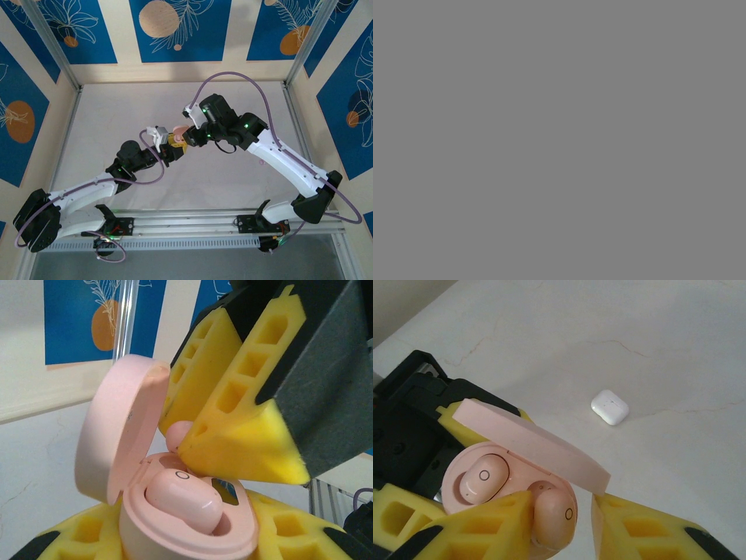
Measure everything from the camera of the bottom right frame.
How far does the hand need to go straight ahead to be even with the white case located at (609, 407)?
Approx. 27.4 cm.

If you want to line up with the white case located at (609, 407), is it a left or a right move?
Right, that's it.

